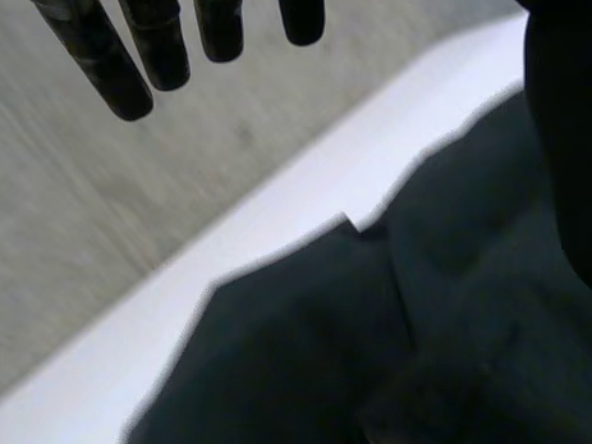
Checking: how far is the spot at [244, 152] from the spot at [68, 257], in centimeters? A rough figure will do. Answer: Approx. 25 centimeters.
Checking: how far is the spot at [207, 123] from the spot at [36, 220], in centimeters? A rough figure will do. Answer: Approx. 23 centimeters.
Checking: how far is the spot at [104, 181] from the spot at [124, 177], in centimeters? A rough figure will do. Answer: Approx. 2 centimeters.
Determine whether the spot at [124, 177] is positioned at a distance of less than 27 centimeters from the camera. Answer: No.
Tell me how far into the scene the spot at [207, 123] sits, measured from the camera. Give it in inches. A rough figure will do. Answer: Approx. 25 inches.
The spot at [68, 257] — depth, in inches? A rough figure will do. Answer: Approx. 23 inches.
